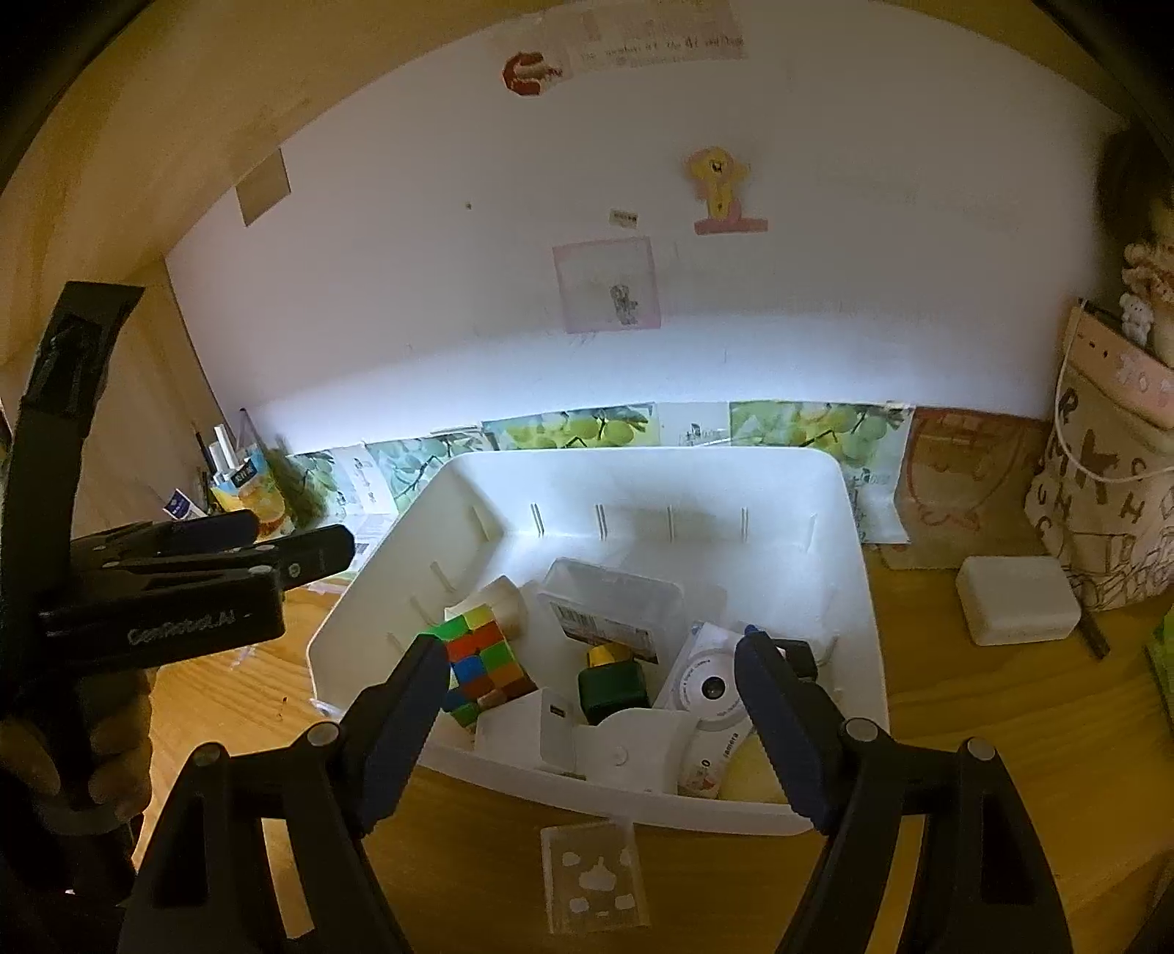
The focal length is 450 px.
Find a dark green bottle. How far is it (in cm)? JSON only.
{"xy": [613, 679], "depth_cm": 23.9}
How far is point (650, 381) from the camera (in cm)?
33.5
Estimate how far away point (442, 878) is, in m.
0.187
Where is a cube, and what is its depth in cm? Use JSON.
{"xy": [475, 668], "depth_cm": 24.1}
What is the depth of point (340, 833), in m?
0.048
